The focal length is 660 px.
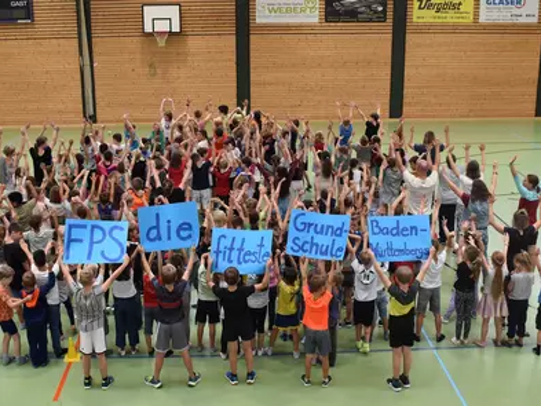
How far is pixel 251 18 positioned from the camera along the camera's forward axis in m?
25.5

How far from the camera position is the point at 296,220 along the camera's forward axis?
8120 mm

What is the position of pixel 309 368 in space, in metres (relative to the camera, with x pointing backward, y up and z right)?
(-7.90, -1.98, 0.46)

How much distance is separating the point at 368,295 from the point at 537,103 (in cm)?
2167

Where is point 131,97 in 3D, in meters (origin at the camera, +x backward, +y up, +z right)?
(-25.81, 4.18, -5.49)

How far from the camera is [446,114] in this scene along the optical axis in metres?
27.0

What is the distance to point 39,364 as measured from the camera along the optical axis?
827 cm

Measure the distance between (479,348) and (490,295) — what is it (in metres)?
0.77

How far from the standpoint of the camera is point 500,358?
8.64 metres

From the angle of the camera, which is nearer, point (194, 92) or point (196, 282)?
point (196, 282)

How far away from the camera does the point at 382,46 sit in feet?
85.5

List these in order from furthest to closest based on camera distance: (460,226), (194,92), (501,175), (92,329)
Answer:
(194,92) > (501,175) > (460,226) > (92,329)

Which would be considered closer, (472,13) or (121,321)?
(121,321)

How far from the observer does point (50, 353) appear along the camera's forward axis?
28.5ft

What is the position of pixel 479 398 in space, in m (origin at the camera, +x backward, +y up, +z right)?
(-7.74, -2.27, 2.43)

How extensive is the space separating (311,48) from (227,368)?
1945 cm

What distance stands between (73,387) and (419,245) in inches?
180

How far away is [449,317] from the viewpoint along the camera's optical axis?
9.69 meters

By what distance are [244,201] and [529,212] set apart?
15.1 ft

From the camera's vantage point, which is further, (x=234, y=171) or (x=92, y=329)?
(x=234, y=171)

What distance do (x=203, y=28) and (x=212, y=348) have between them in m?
18.9

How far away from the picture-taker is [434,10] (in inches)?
1018

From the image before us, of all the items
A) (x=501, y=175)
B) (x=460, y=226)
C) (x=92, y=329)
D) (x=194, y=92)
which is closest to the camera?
(x=92, y=329)
